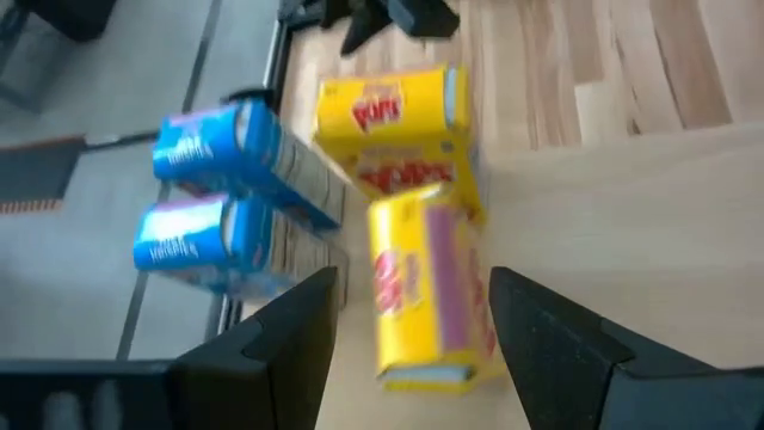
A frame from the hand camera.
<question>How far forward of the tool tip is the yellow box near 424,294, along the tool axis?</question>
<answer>4.5 centimeters</answer>
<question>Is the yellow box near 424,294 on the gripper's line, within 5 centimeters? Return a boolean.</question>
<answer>true</answer>
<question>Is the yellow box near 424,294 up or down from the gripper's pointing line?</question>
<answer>down</answer>
